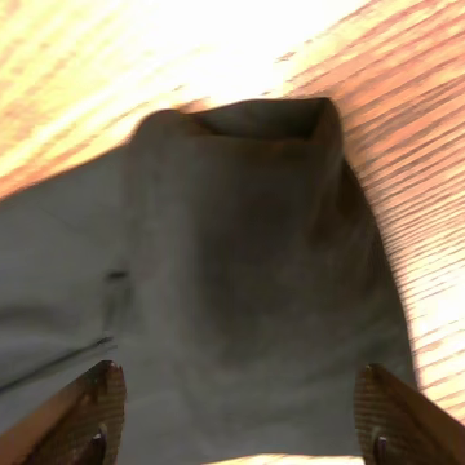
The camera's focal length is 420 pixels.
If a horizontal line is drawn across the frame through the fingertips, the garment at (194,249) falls above it.
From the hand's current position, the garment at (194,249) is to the left.
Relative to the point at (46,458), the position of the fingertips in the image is higher.
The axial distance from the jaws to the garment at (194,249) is 3.7in.
